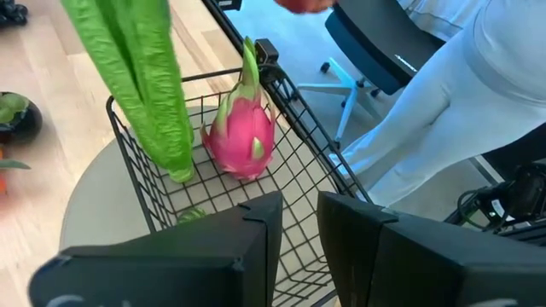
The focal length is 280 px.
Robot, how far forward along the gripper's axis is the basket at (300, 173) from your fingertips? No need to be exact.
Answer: About 33 centimetres.
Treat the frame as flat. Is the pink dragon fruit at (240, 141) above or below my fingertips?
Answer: Above.
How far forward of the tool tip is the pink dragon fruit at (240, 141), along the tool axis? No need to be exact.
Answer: About 24 centimetres.
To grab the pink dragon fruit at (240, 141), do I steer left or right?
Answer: Left.
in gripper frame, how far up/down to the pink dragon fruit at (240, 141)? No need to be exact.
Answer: Down 5 centimetres.
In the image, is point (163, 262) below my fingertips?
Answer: Yes.
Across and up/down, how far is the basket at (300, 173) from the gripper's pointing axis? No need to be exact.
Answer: Right 3 centimetres, down 13 centimetres.
